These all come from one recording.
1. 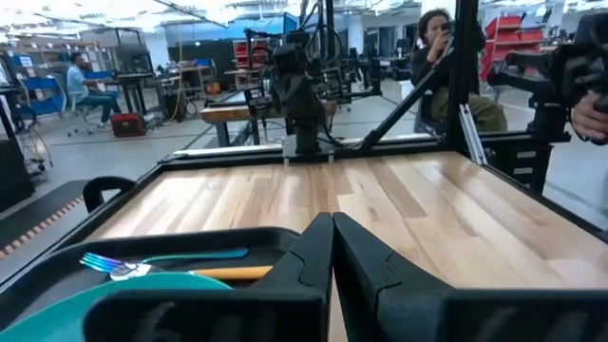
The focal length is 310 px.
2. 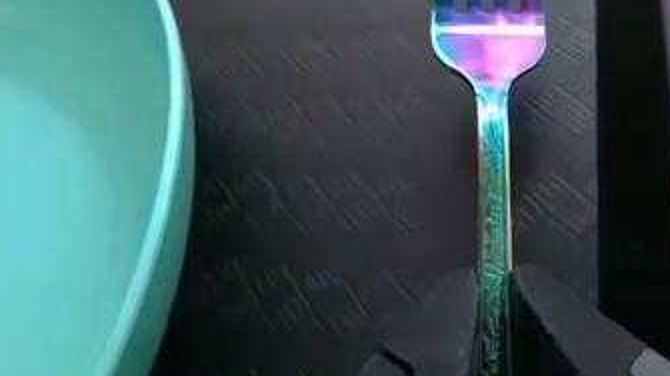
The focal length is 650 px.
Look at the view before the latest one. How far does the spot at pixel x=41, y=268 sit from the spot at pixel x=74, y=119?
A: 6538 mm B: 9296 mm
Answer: A: 6538 mm
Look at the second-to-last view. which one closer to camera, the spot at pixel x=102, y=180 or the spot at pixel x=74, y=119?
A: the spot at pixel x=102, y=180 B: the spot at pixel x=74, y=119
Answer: A: the spot at pixel x=102, y=180
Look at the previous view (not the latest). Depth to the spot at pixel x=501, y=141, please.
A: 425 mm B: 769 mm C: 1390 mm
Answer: B: 769 mm
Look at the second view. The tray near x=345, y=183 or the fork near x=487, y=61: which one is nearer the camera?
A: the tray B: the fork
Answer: B: the fork
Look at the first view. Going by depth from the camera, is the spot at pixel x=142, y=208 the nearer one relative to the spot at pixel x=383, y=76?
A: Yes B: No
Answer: A: Yes
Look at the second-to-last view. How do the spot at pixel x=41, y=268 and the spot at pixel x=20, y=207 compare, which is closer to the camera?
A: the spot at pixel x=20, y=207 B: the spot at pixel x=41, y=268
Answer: B: the spot at pixel x=41, y=268
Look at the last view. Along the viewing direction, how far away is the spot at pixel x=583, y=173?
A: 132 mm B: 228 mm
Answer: A: 132 mm
